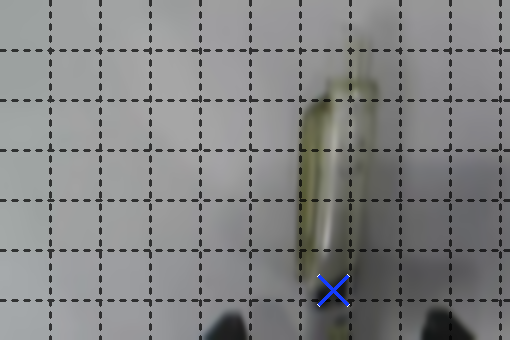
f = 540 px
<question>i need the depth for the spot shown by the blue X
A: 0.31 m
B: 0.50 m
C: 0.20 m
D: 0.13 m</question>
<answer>D</answer>
